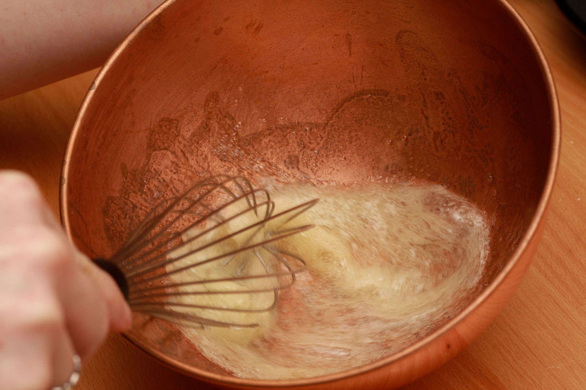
**Tell me whether pixel x=296, y=103 is closer to the camera than the black whisk handle at x=114, y=275. True or false?**
false

**Camera-to-whisk at x=208, y=254 range? A rough figure will do.**
approx. 0.45 m

**What's the z-distance of pixel x=354, y=175 from the camera? A rough figure will do.**
approx. 0.51 m

**Pixel x=321, y=130 — depth? A rough figure will do.**
approx. 0.51 m

**How far is pixel x=366, y=22 from where the picture was taken? A rough figure will do.**
approx. 0.48 m

